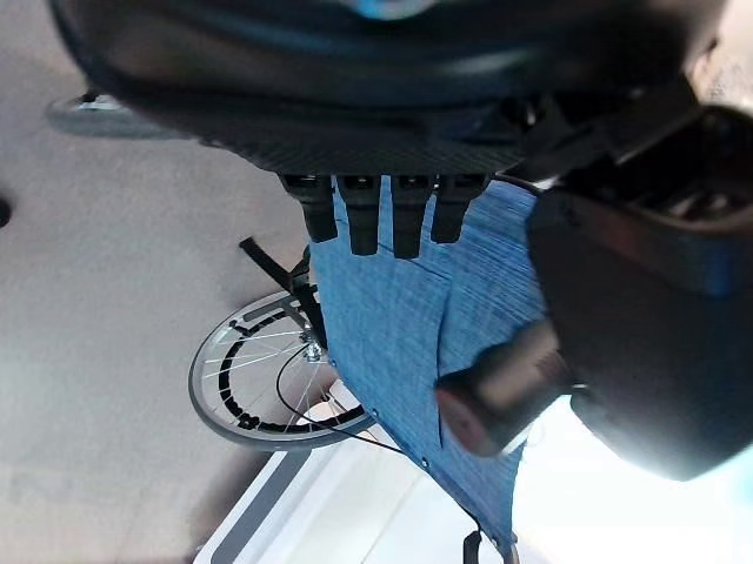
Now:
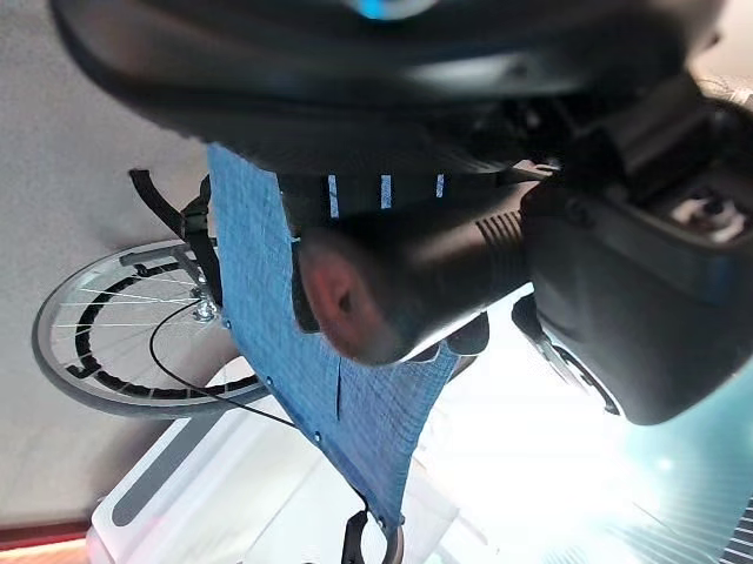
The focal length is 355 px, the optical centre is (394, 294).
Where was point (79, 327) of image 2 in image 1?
[220, 376]
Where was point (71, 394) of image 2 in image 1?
[225, 432]
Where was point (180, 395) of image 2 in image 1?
[304, 429]
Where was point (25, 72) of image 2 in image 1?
[164, 183]
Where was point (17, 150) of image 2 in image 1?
[164, 243]
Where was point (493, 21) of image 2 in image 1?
on the gripper
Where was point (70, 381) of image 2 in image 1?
[223, 421]
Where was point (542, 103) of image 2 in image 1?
on the gripper
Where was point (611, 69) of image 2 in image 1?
on the gripper
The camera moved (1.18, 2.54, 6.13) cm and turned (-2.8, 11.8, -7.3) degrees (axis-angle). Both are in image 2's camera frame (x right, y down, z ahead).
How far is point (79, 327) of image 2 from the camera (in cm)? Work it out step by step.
In image 1: (220, 376)
Lens distortion: small
With the camera's turn undone = (220, 376) rotated by (2.8, -11.8, 7.3) degrees = (110, 337)
Disparity in x = 110 - 79 = 31 px
Pixels from centre = 110 - 394 = -284 px
Depth = (focal length * move right - pixels from centre * move ahead) / disparity = (355 * 1.18 - (-284) * 6.13) / 31 = (418.9 - (-1740.92)) / 31 = 2159.82 / 31 = 69.7 cm
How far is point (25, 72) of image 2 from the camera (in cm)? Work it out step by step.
In image 1: (164, 183)
Lens distortion: too large to triangulate
Depth by eye ~ 53.8 cm
